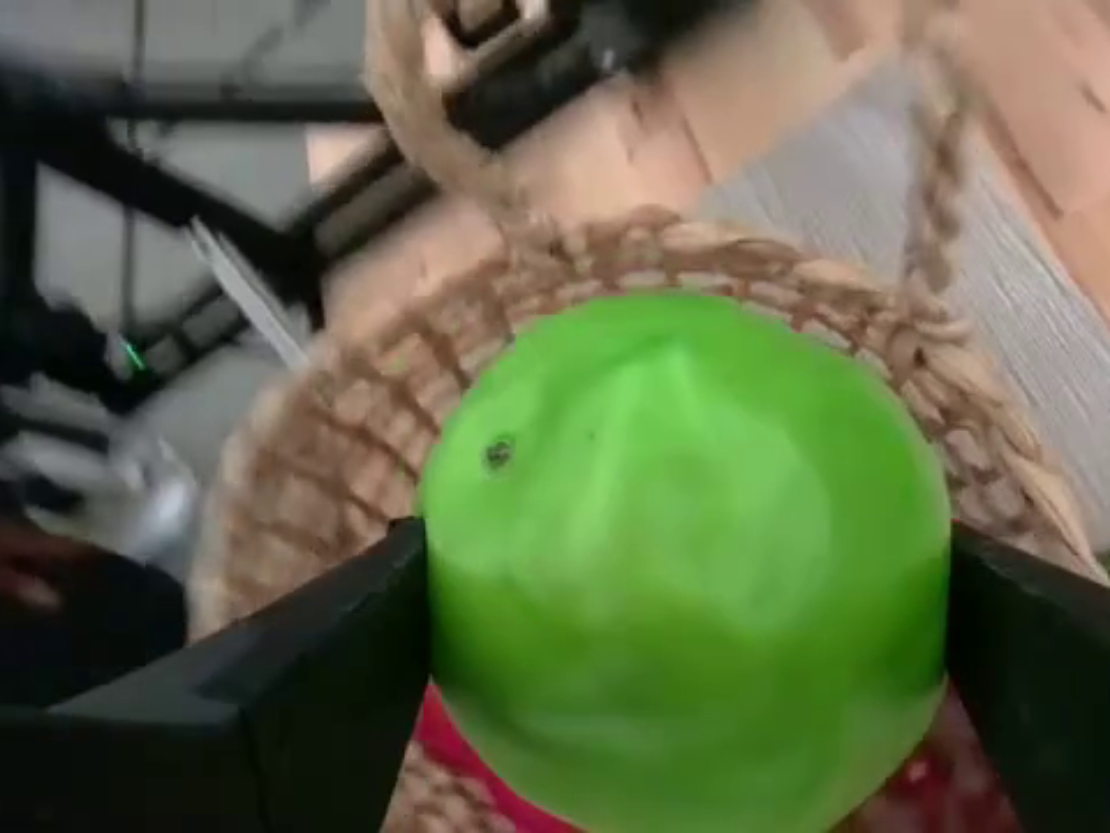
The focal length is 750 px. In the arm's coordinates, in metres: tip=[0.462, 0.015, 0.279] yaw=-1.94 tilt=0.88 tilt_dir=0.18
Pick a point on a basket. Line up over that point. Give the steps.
Basket: at (997, 440)
Where the gripper would land: (696, 547)
Error right in the image ≈ 0.035 m
Error up in the image ≈ 0.037 m
Image right, in the arm's axes = (cos(yaw), sin(yaw)) = (cos(-1.94), sin(-1.94)) = (-0.361, -0.933)
Image up, in the arm's axes = (-sin(yaw), cos(yaw)) = (0.933, -0.361)
Move = error right * image right + error up * image up = 0.035 * (-0.361, -0.933) + 0.037 * (0.933, -0.361) = (0.022, -0.046) m
New position = tip + move = (0.462, 0.015) + (0.022, -0.046) = (0.484, -0.031) m
Distance to move = sqrt(0.022^2 + (-0.046)^2) = 0.051 m
Lined up to begin with (within 0.02 m)? 0.051 >= 0.02, so no
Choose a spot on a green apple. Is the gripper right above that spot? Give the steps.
Green apple: at (685, 568)
Where the gripper would land: (696, 547)
Error right in the image ≈ 0.013 m
Error up in the image ≈ -0.008 m
Image right, in the arm's axes = (cos(yaw), sin(yaw)) = (cos(-1.94), sin(-1.94)) = (-0.361, -0.933)
Image up, in the arm's axes = (-sin(yaw), cos(yaw)) = (0.933, -0.361)
Move = error right * image right + error up * image up = 0.013 * (-0.361, -0.933) + (-0.008) * (0.933, -0.361) = (-0.012, -0.009) m
New position = tip + move = (0.462, 0.015) + (-0.012, -0.009) = (0.450, 0.006) m
Distance to move = sqrt((-0.012)^2 + (-0.009)^2) = 0.015 m
Lined up (within 0.02 m)? 0.015 < 0.02, so yes
